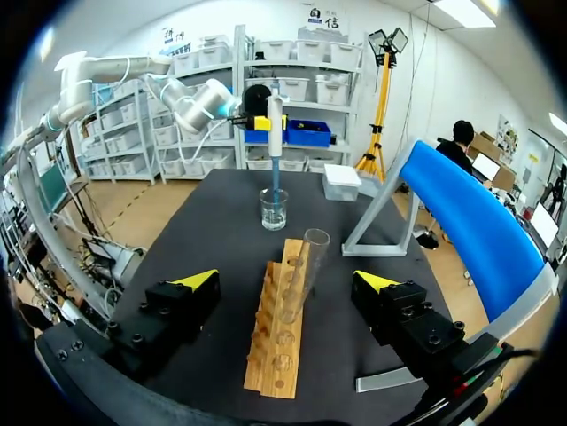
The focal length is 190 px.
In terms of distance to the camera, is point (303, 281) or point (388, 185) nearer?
point (303, 281)

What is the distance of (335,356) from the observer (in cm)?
21.2

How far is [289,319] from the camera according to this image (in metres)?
0.19

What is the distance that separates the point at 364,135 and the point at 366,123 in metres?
0.15

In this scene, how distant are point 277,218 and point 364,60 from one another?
179.9 centimetres

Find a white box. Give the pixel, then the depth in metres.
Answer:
[341,185], 0.536 metres

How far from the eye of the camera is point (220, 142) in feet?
6.02

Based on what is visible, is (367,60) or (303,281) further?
(367,60)

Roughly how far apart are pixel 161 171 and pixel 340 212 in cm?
243.4

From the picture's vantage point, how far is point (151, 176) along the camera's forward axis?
6.904 feet

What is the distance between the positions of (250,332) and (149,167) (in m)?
2.67

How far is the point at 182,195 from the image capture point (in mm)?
1930

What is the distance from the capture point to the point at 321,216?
497 millimetres

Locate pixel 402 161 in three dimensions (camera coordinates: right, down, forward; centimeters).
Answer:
(18.6, -7.4, 25.5)

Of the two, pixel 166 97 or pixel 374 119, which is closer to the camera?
pixel 166 97

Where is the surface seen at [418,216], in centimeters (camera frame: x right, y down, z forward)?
(153.7, 10.7, 180.0)

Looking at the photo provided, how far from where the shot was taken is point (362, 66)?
129.2 cm

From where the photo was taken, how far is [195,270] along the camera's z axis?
337 millimetres
